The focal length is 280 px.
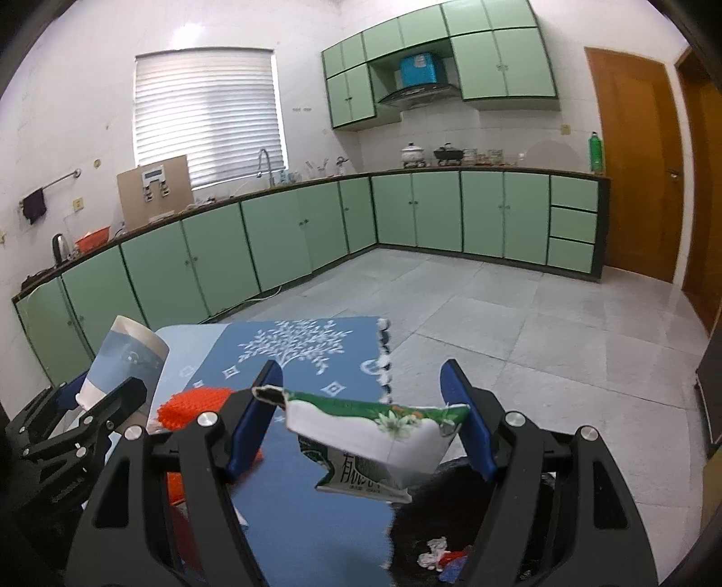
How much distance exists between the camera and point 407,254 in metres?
2.488

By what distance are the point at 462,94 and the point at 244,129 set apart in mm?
1874

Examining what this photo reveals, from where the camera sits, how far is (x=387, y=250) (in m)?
2.665

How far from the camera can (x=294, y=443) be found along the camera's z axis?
0.931 feet

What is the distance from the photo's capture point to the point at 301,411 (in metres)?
0.074

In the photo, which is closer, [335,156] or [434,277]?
[434,277]

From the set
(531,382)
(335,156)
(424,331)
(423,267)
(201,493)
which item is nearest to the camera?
(201,493)

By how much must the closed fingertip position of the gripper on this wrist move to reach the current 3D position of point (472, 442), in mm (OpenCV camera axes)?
(35, 12, -53)

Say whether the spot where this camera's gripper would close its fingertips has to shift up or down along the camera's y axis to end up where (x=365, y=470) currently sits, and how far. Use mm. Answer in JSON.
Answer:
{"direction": "down", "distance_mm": 34}

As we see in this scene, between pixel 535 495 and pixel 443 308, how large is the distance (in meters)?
1.554

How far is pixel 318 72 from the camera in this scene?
2.310 metres

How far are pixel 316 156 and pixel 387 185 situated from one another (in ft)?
2.799

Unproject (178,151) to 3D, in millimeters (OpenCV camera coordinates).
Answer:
(-1462, -1145, 1623)

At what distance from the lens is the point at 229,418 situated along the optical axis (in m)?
0.075

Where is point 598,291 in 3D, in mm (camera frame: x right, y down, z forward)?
(1621, -33, 1384)

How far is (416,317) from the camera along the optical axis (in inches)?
58.61

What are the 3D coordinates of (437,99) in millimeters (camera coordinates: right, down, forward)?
(716, -1864, 2069)

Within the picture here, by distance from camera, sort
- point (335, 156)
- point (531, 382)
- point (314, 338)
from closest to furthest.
point (314, 338) → point (531, 382) → point (335, 156)

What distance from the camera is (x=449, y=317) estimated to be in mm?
1441

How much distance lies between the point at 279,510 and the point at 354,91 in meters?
3.069

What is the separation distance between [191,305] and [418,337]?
4.645 feet

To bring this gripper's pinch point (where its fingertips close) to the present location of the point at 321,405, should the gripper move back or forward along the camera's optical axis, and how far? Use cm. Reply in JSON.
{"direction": "back", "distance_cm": 5.3}

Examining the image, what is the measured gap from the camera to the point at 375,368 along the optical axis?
38.9 cm

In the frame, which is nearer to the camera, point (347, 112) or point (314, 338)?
point (314, 338)

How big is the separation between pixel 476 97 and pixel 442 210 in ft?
3.361

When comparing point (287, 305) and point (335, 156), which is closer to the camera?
point (287, 305)

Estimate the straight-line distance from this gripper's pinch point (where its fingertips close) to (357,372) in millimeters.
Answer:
269
